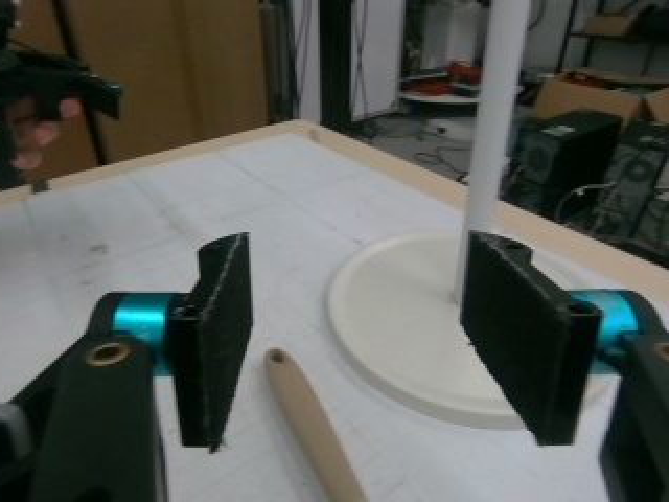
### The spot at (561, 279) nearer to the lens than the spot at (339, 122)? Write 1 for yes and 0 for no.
1

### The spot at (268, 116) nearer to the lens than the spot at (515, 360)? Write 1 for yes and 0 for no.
0

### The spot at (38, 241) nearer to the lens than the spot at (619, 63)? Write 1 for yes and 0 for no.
1

